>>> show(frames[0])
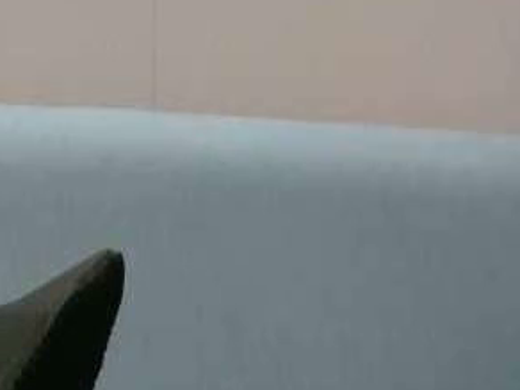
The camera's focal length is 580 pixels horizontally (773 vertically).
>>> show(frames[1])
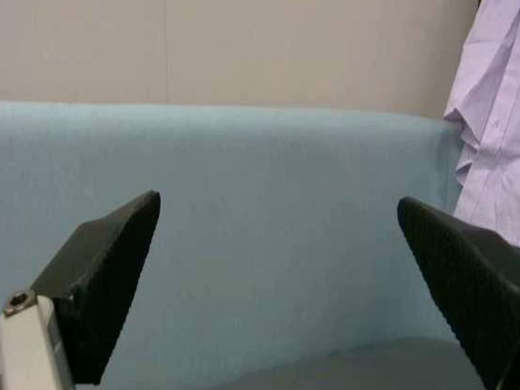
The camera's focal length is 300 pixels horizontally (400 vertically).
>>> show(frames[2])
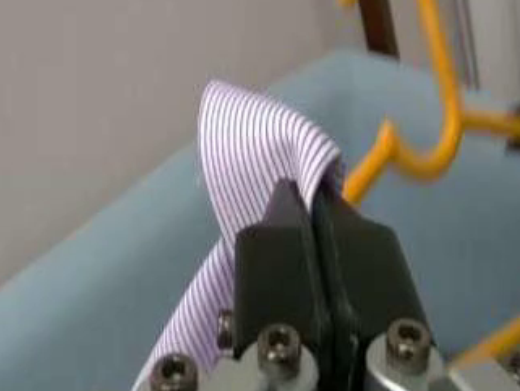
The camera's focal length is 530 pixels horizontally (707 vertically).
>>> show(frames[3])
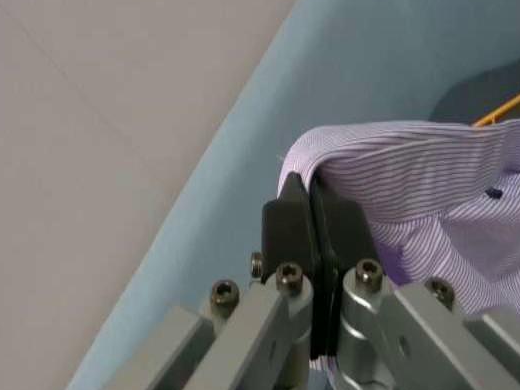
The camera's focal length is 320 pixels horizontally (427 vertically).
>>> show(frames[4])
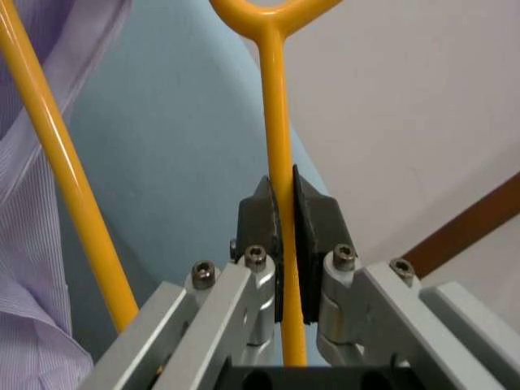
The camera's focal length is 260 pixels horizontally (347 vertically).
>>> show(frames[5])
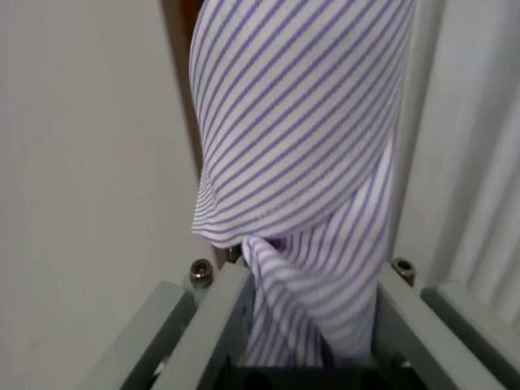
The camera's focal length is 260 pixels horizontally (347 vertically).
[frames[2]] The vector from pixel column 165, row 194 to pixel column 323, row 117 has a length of ten inches.
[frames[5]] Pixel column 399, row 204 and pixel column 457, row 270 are five inches apart.
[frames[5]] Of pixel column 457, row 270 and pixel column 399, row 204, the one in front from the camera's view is pixel column 457, row 270.
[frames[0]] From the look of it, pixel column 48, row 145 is twenty-two inches from the camera.
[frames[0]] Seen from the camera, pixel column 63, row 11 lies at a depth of twenty-seven inches.
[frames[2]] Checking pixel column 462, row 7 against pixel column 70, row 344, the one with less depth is pixel column 70, row 344.
